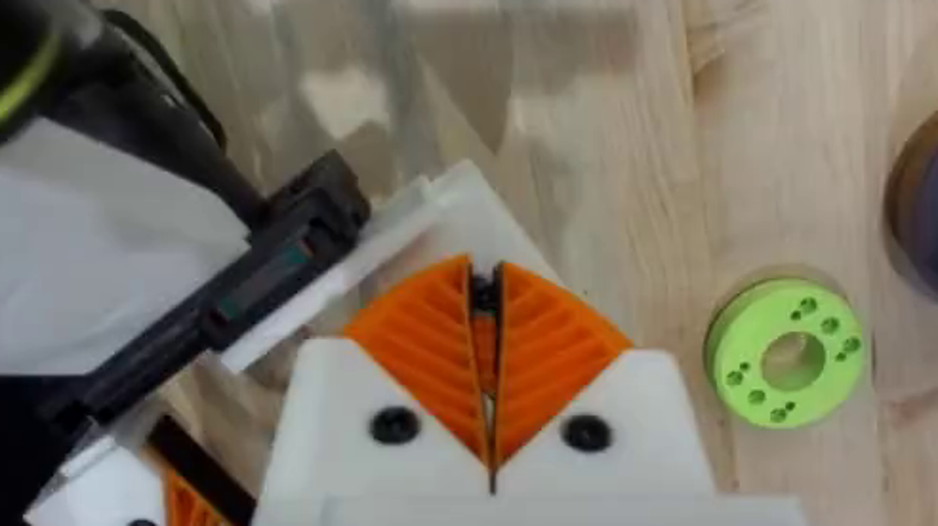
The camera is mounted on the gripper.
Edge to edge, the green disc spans 9 centimetres.
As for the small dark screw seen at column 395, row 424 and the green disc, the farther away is the green disc.
